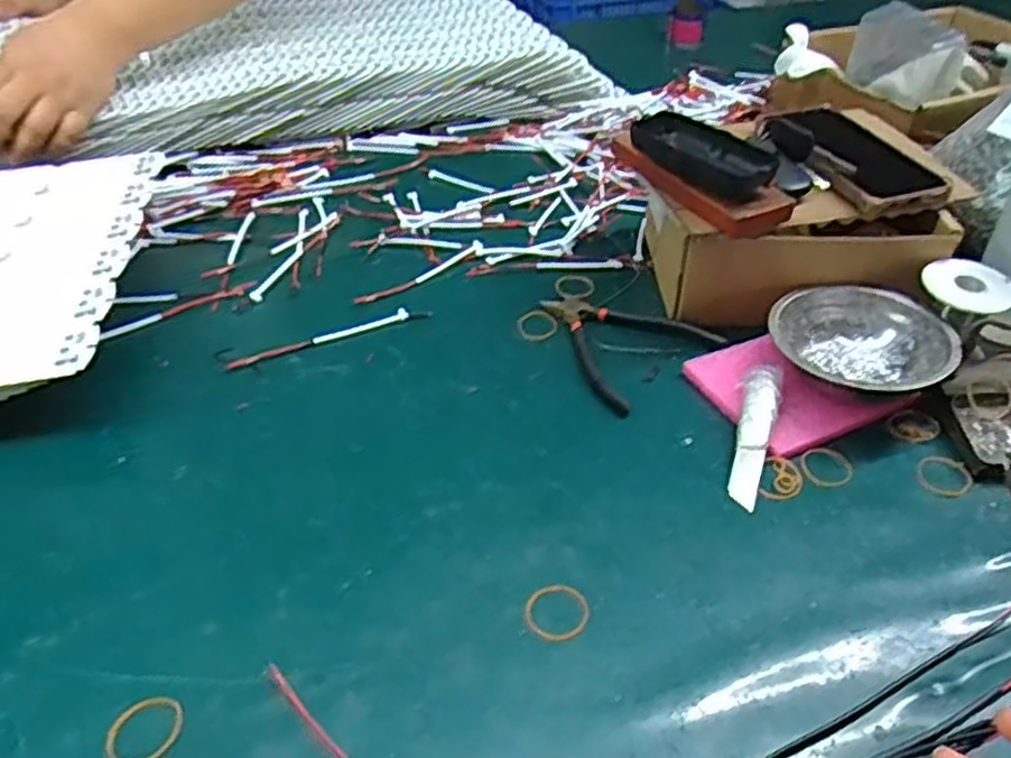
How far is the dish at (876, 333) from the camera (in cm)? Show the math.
Edge pixels: (767, 322), (963, 355)
Real size across the view ≈ 14.5 cm
Size in pixels = √((963 - 767)² + (355 - 322)²) = 199 px
Focal length ≈ 800 px
Depth = focal length × real size / size in pixels = 800 × 14.5 / 199 = 58.3 cm
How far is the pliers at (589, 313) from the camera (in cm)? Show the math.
Edge pixels: (542, 300), (626, 415)
Real size across the view ≈ 11.0 cm
Size in pixels = √((626 - 542)² + (415 - 300)²) = 142 px
Depth = focal length × real size / size in pixels = 800 × 11.0 / 142 = 62.0 cm
